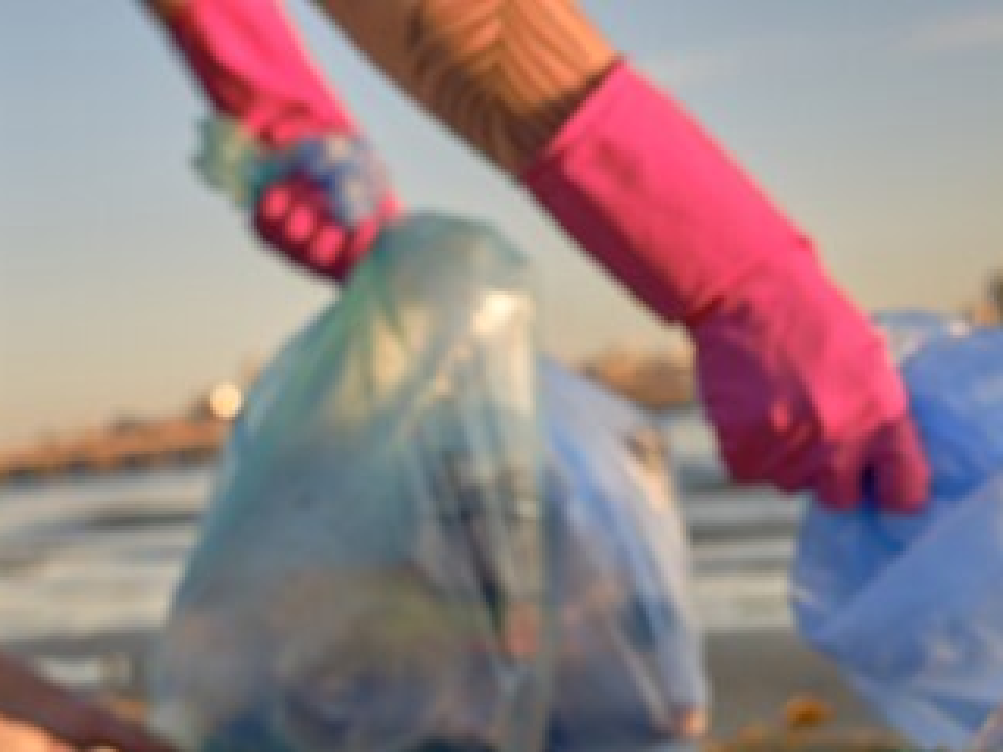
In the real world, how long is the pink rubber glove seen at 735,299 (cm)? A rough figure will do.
29cm.

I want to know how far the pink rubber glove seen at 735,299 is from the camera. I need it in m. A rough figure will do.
1.61m.

